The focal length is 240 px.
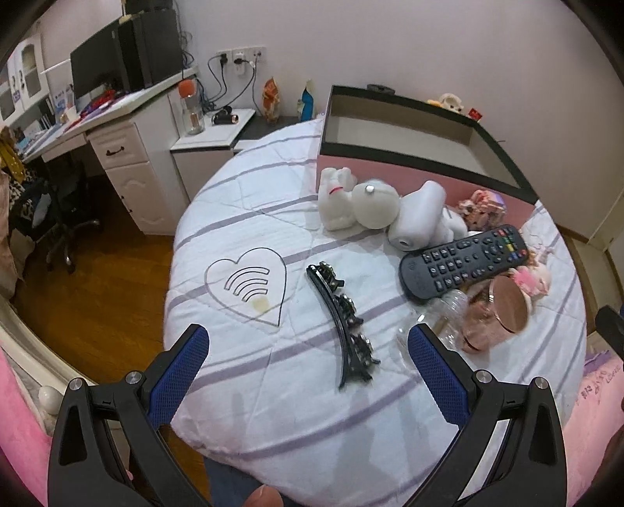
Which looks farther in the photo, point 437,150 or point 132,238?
point 132,238

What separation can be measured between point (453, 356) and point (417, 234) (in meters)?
0.119

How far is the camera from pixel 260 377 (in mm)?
140

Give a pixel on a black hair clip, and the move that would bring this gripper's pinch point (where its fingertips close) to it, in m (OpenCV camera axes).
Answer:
(341, 326), offset (0.024, 0.012, 0.025)

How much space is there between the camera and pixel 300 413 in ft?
0.417

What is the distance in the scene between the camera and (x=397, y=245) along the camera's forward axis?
19.9 centimetres

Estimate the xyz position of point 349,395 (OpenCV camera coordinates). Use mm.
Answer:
(28, 89, 134)

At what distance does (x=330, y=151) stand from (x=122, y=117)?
87.0 cm

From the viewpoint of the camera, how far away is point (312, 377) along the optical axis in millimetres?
141

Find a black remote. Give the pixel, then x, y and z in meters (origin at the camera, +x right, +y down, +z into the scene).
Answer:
[464, 263], at (0.133, 0.006, 0.171)

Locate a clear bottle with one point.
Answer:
[445, 316]

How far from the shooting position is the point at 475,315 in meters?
0.137

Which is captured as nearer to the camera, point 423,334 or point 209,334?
point 423,334

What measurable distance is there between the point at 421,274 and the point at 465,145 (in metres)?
0.365

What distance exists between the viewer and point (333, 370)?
144 millimetres

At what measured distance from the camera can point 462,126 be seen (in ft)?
1.100

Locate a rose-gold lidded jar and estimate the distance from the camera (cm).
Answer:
(503, 316), 11.6 cm

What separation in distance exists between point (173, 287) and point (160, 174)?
90.8cm

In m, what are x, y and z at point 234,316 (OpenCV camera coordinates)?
(-0.051, 0.043, 0.164)

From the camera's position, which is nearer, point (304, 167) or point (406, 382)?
point (406, 382)

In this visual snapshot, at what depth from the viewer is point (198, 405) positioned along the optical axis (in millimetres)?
131
